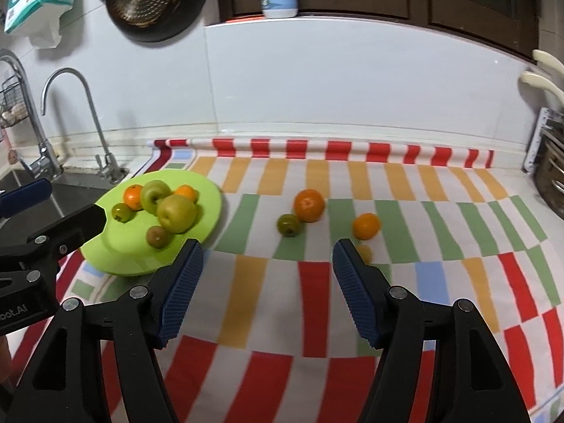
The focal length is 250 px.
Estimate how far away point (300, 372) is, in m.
0.162
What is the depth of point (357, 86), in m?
0.389
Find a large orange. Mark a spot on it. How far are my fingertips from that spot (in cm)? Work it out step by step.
Where the fingertips would meet: at (270, 244), depth ~ 12.9 cm
Large orange: at (308, 202), depth ~ 30.5 cm
Ahead = object depth - fingertip depth = 30.5 - 12.9 = 17.6 cm
Right of the fingertips ~ 4.9 cm
Down from the fingertips ~ -0.2 cm
Distance = sqrt(ahead**2 + right**2 + down**2) = sqrt(17.6**2 + 4.9**2 + (-0.2)**2) = 18.3 cm
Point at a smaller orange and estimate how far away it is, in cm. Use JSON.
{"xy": [366, 224], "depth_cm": 27.5}
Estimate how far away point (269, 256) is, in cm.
27.7
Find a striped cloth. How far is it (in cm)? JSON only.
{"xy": [269, 345], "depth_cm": 18.6}
